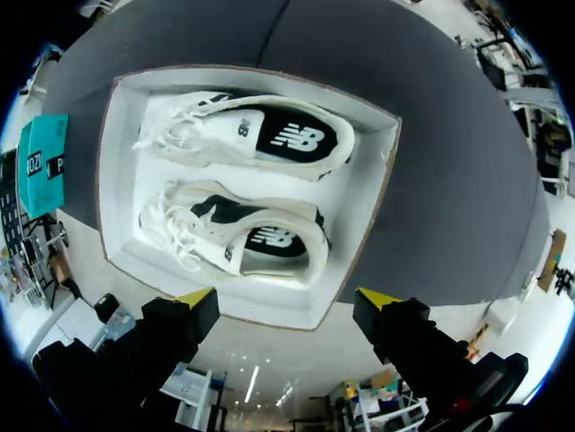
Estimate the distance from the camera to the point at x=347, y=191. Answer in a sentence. Looking through the camera, the point at x=347, y=191 is about 26.0 centimetres away.
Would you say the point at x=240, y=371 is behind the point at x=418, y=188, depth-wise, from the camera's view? Yes
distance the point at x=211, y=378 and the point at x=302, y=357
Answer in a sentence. The distance separating the point at x=211, y=378 and the point at x=302, y=357 is roughly 127.0 centimetres.
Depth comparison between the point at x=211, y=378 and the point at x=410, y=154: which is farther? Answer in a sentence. Measured from the camera, the farther of the point at x=211, y=378 and the point at x=410, y=154 is the point at x=211, y=378.
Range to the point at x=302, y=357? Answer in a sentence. The distance from the camera to the point at x=302, y=357 is 155.7 centimetres.
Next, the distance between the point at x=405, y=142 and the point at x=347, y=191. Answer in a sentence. As the crow flies, the point at x=405, y=142 to the point at x=347, y=191 is 13.9 centimetres.
